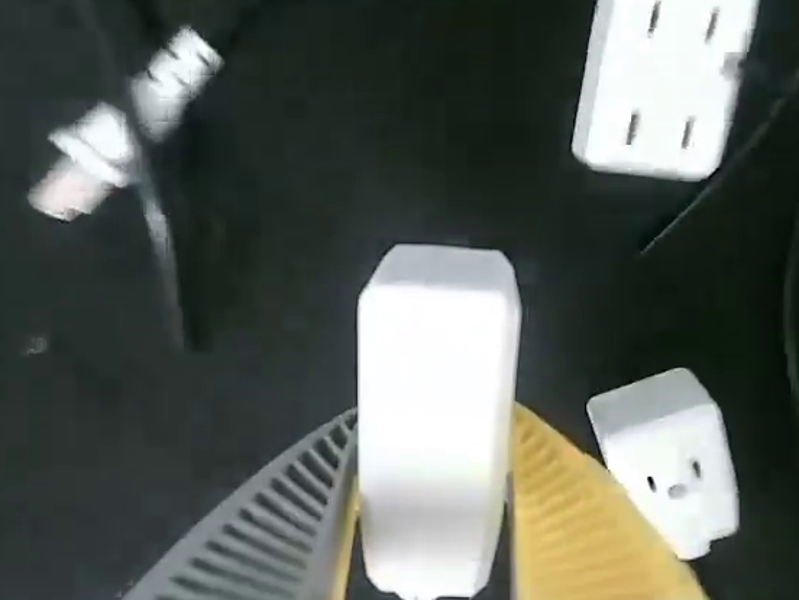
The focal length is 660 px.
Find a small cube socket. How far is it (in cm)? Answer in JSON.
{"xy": [666, 454], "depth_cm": 17.1}
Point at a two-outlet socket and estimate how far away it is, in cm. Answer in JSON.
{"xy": [663, 77], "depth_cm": 13.9}
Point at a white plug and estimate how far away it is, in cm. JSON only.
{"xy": [159, 102], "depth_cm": 15.3}
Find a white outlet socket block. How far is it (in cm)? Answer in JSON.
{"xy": [434, 477], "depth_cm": 10.3}
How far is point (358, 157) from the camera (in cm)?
16.7
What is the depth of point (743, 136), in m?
0.16
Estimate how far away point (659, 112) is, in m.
0.14
